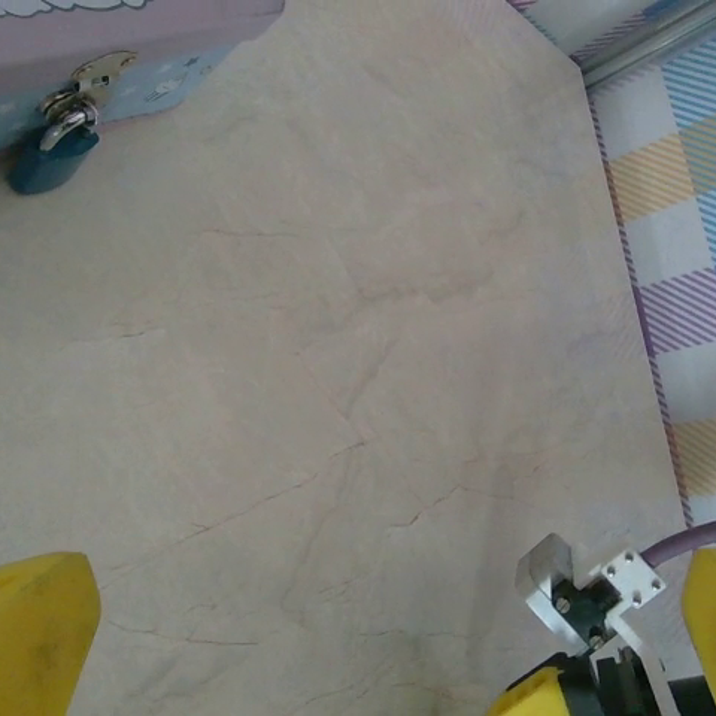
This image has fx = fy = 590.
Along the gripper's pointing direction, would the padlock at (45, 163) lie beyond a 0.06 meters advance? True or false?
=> True
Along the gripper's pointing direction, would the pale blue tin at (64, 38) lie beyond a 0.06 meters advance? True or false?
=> True
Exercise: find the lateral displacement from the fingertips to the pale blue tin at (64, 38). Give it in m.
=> left: 0.083
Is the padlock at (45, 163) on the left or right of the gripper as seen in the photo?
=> left
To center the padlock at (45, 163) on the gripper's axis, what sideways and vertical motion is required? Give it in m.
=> left: 0.112, then up: 0.047
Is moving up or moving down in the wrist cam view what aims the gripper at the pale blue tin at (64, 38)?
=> up
